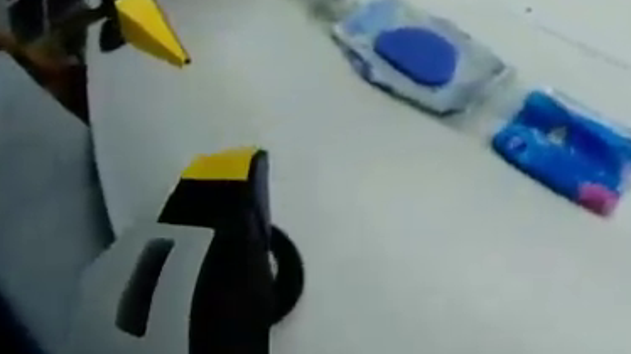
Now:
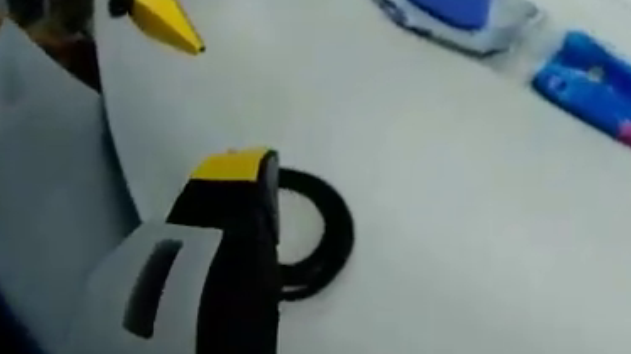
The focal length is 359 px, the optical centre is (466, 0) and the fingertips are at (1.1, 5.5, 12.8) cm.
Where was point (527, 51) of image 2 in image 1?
[489, 110]
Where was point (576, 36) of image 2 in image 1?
[537, 96]
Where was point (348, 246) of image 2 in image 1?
[298, 290]
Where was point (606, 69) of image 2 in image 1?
[569, 130]
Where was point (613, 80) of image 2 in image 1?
[576, 141]
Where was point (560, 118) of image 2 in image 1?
[519, 180]
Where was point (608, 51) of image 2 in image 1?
[571, 112]
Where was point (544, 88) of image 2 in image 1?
[503, 149]
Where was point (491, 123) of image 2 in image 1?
[445, 184]
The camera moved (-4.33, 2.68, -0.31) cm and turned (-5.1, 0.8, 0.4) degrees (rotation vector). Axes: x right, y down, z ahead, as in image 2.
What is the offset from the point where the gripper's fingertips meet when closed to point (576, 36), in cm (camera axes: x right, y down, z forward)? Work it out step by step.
In image 1: (537, 96)
Lens distortion: small
Without the rotation = (537, 96) rotated by (5.1, -0.8, -0.4) degrees = (531, 62)
Parallax in x = 531 − 576 = -45 px
Pixels from centre = 531 − 466 = 65 px
Depth = (focal length × move right − pixels from centre × move ahead) / parallax = (359 × (-4.33) − 65 × (-0.31)) / (-45) = (-1554.47 − (-20.15)) / (-45) = -1534.32 / (-45) = 34.1 cm
Right of the camera ≈ 10.8 cm
Down from the camera ≈ 3.5 cm
From the fingertips = (right, down, depth) − fingertips = (10.8, 3.5, 34.1) − (1.1, 5.5, 12.8) = (9.7, -2.0, 21.3) cm
Would closing now pinch that exact spot? no
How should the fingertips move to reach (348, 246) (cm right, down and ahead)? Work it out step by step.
In image 1: (298, 290)
Lens distortion: too large to triangulate
Depth by eye ≈ 19.3 cm
Right of the camera ≈ -8.1 cm
Down from the camera ≈ 16.9 cm
From the fingertips = (right, down, depth) − fingertips = (-8.1, 16.9, 19.3) − (1.1, 5.5, 12.8) = (-9.2, 11.4, 6.5) cm
Would closing now pinch that exact spot? no
